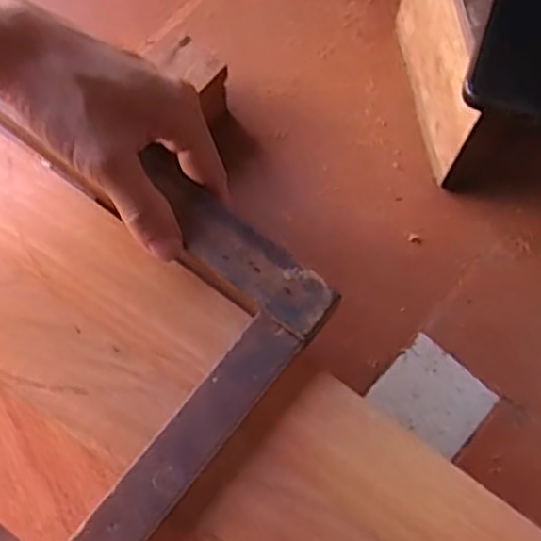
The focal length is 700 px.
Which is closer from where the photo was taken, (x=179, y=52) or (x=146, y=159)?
(x=146, y=159)

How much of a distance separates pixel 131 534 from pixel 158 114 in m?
0.206

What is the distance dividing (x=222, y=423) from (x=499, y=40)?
27.7 centimetres

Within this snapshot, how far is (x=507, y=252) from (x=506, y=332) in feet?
0.204

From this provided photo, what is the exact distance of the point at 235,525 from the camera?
33.7 centimetres

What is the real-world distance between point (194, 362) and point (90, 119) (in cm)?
13.2

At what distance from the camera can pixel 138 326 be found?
1.235ft

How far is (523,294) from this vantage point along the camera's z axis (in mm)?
511

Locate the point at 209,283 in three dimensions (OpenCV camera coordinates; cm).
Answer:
(-3.3, 0.7, 37.6)

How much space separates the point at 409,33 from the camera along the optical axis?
0.554 m

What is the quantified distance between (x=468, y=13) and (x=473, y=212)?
0.141 meters

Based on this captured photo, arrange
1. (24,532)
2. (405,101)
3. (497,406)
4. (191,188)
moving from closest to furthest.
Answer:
(24,532) < (191,188) < (497,406) < (405,101)

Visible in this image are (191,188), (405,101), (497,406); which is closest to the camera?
(191,188)

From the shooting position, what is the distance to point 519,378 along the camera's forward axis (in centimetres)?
48.6

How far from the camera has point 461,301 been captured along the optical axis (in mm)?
506

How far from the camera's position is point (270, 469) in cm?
35.1

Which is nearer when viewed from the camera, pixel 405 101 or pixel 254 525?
pixel 254 525

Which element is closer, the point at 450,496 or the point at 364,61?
the point at 450,496

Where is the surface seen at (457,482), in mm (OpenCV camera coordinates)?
(97, 110, 354)

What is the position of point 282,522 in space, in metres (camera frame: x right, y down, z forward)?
(0.006, 0.127, 0.341)

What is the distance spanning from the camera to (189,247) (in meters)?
0.373

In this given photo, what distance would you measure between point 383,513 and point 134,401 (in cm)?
14.2

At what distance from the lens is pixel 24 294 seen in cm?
37.9
